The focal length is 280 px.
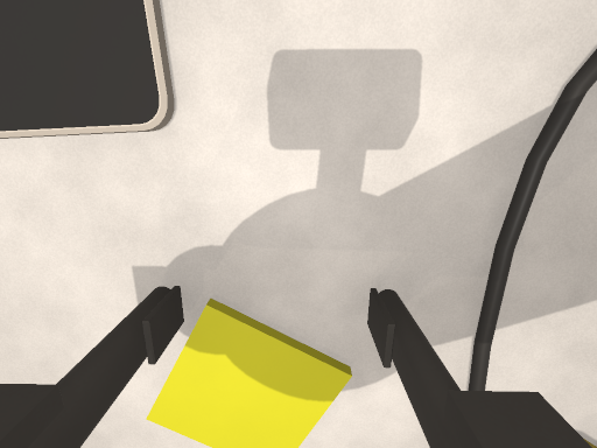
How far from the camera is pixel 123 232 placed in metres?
0.113

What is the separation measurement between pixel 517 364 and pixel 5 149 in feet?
0.749

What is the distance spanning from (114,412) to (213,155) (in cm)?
13.7

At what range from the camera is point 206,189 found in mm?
107

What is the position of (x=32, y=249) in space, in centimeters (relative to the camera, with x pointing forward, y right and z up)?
(11.6, -11.1, -1.0)

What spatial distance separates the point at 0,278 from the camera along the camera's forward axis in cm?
12.0

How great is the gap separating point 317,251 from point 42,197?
0.111 metres

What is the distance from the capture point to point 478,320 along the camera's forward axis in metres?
0.119

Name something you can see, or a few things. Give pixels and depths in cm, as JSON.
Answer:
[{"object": "tile", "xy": [246, 384], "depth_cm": 12.5}]

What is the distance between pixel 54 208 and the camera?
0.364ft

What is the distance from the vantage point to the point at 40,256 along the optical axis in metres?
0.117

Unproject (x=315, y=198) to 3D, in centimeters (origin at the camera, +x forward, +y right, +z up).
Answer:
(10.7, 0.7, 1.0)

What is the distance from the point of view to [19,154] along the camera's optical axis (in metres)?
0.106

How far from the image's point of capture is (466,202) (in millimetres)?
106
